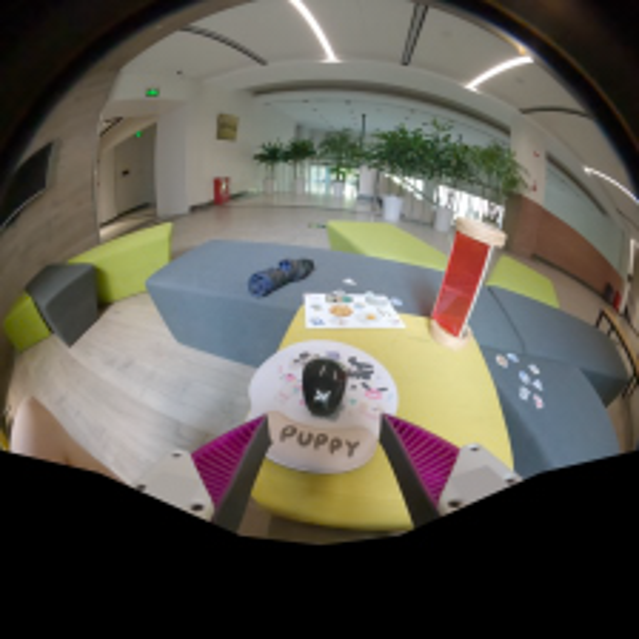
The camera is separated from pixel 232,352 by 903 millimeters.
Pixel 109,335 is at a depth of 1011 millimeters.
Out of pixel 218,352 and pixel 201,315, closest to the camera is pixel 201,315.
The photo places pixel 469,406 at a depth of 339 millimeters.
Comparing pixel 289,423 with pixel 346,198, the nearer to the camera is pixel 289,423.
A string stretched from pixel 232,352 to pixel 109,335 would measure 851 millimeters.
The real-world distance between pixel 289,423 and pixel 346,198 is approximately 6054 millimeters.
